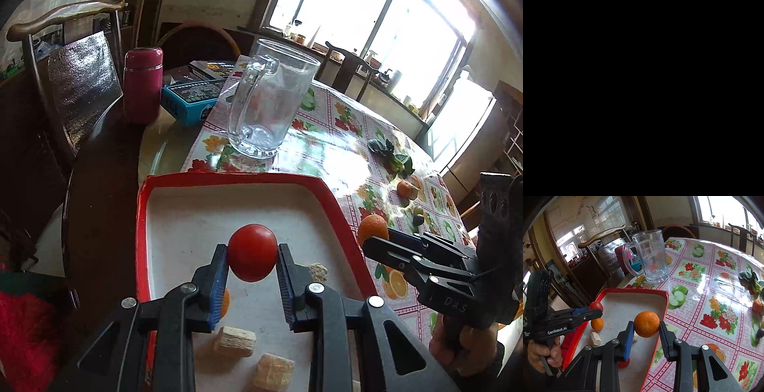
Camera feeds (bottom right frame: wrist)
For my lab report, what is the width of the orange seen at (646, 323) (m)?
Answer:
0.032
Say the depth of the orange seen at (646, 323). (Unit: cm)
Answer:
11.0
